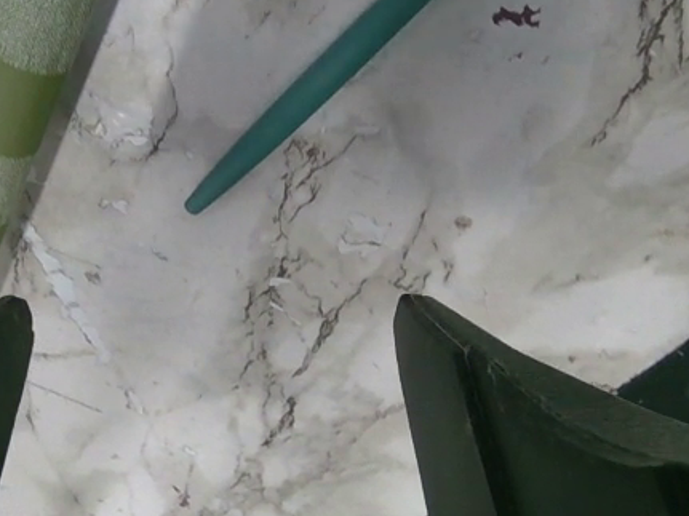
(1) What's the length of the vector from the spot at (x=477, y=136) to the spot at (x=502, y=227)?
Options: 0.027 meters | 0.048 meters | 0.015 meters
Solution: 0.027 meters
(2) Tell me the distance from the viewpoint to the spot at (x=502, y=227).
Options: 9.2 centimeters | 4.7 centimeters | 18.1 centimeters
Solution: 18.1 centimeters
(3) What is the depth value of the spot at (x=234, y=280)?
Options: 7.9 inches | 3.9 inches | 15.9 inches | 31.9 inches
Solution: 7.9 inches
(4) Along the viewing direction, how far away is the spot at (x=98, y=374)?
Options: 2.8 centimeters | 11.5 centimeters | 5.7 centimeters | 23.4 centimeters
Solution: 23.4 centimeters
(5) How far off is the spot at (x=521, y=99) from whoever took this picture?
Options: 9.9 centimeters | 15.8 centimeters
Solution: 15.8 centimeters
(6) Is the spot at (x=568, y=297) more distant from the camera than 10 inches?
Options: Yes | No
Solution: No
